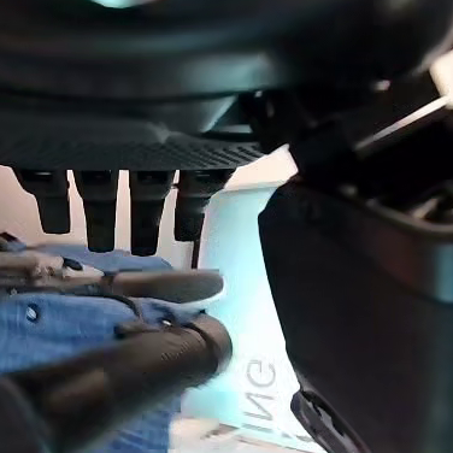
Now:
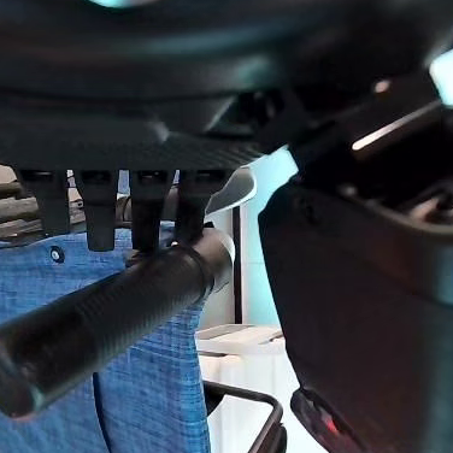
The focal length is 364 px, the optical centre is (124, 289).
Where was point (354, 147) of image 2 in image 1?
on the gripper
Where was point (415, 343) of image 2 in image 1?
on the gripper
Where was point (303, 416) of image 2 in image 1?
on the gripper
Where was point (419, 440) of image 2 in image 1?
on the gripper
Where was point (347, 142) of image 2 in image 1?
on the gripper
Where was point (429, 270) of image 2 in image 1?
on the gripper
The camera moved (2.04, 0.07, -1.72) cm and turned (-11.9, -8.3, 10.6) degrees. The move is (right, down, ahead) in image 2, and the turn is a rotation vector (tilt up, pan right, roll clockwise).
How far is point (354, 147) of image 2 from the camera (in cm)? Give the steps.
Same point in image 1: it moves with the camera, so can't triangulate
Depth by eye ≈ 5.7 cm
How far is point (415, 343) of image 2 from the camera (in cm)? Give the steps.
Same point in image 1: it moves with the camera, so can't triangulate
Depth by eye ≈ 5.9 cm
